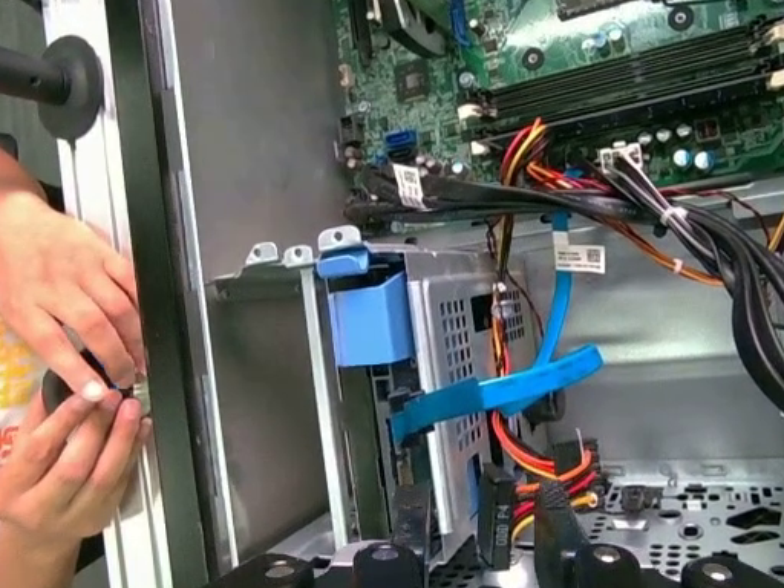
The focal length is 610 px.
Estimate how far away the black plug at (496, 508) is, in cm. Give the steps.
Physical size ≈ 2.6 cm
Opposite edges: (493, 570), (499, 468)
Size in the image = sqrt((499 - 493)^2 + (570 - 468)^2) = 102 px
Depth = focal length * physical size / size in the image = 610 * 2.6 / 102 = 15.5 cm
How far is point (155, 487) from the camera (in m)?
0.471
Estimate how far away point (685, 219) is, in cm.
23.4
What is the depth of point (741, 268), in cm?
21.4
